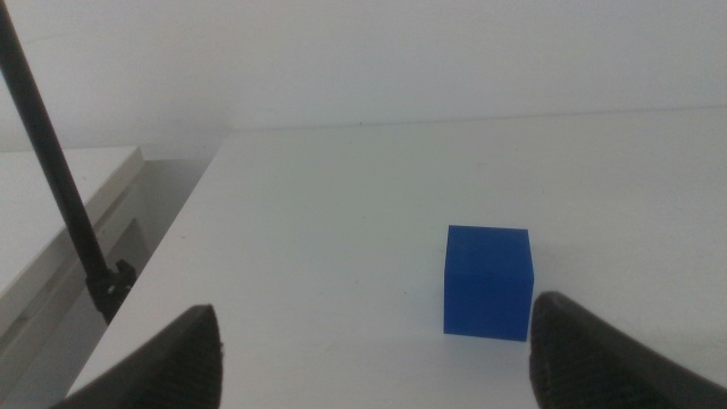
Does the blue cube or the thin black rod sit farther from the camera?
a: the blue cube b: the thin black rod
b: the thin black rod
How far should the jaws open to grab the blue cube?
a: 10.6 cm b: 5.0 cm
b: 5.0 cm
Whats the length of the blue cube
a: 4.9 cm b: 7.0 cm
b: 7.0 cm
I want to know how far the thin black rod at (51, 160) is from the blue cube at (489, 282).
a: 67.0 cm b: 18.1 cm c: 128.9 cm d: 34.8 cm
d: 34.8 cm
